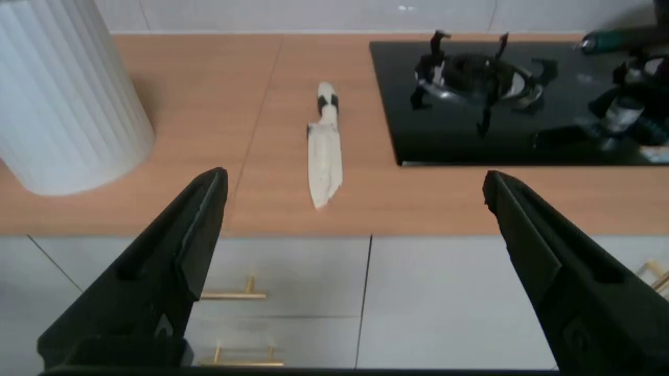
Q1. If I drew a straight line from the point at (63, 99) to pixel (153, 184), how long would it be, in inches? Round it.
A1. 5 inches

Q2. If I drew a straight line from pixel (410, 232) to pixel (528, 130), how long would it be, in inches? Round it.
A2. 10 inches

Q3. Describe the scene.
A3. A pale knife-shaped object with black on its handle lies on a wood-toned kitchen counter, between a white ribbed container on the left and a black gas stove on the right. Below are pale cabinets with gold handles. Two black gripper fingers reach in from the bottom corners.

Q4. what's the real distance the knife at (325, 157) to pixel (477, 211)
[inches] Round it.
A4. 7 inches

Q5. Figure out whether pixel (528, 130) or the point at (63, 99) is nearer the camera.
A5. the point at (63, 99)

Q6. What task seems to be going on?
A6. The open gripper appears to be approaching the counter, perhaps to pick up the knife-like object.

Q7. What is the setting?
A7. It is a kitchen with a wood-toned countertop above pale cabinets.

